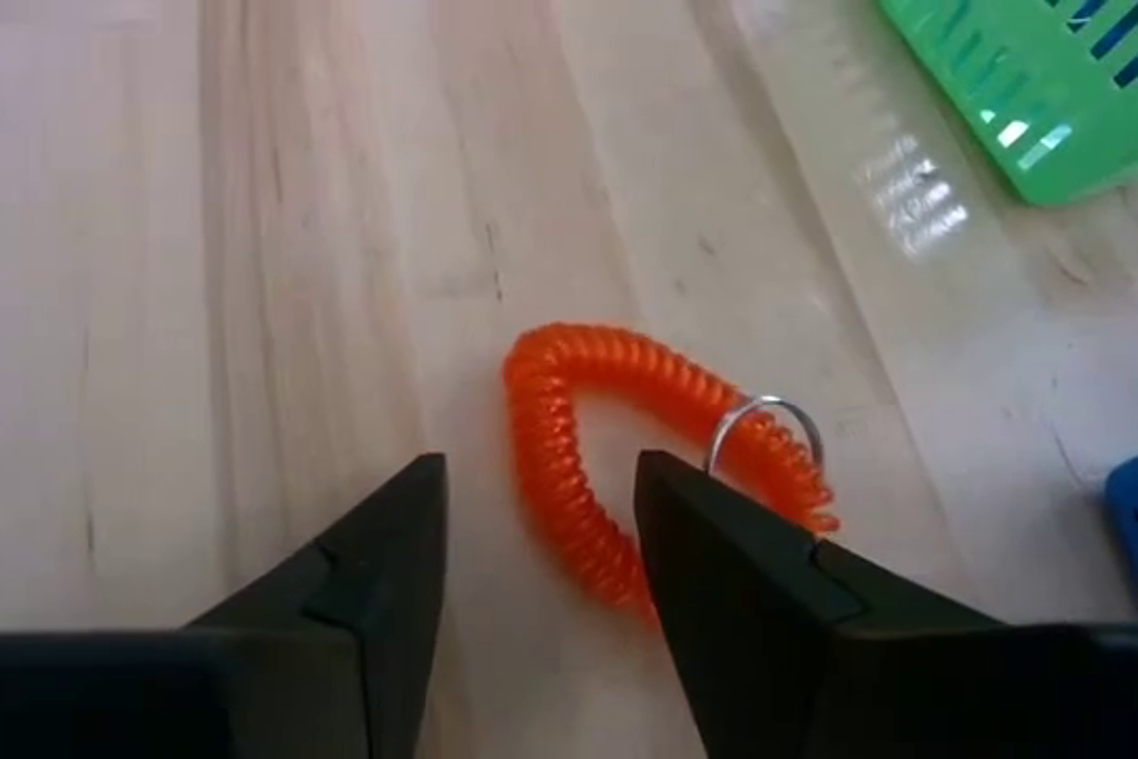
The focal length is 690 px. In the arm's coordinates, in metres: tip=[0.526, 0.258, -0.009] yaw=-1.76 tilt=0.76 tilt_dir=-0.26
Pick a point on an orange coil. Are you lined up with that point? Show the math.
Orange coil: pixel (570, 357)
Where the gripper would land if it went straight down: (555, 492)
Offset right in the picture ≈ 0.002 m
Offset up in the picture ≈ 0.021 m
Picture right, in the arm's axes = (cos(yaw), sin(yaw)) = (cos(-1.76), sin(-1.76)) = (-0.188, -0.982)
Picture up, in the arm's axes = (-sin(yaw), cos(yaw)) = (0.982, -0.188)
Move = offset right * picture right + offset up * picture up = 0.002 * (-0.188, -0.982) + 0.021 * (0.982, -0.188) = (0.020, -0.006) m
New position = tip + move = (0.526, 0.258) + (0.020, -0.006) = (0.546, 0.252) m
Length of the move = sqrt(0.020^2 + (-0.006)^2) = 0.021 m
Lined up (within 0.02 m)? 0.021 >= 0.02, so no
